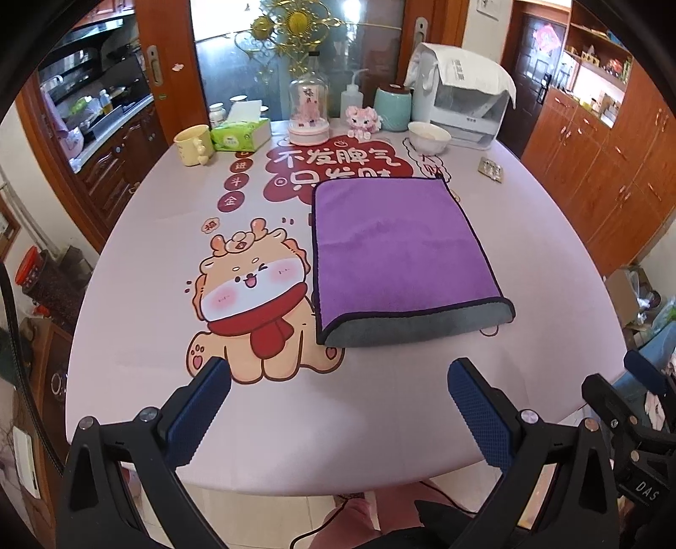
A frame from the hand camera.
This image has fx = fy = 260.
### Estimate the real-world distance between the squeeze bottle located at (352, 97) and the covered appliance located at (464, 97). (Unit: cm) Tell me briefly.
That's roughly 30.8 centimetres.

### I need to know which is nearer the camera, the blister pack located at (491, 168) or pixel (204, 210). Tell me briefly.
That would be pixel (204, 210).

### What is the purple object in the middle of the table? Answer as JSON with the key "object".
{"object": "towel"}

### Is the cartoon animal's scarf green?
No, the cartoon animal's scarf is red.

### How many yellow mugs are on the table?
There is one yellow mug on the table.

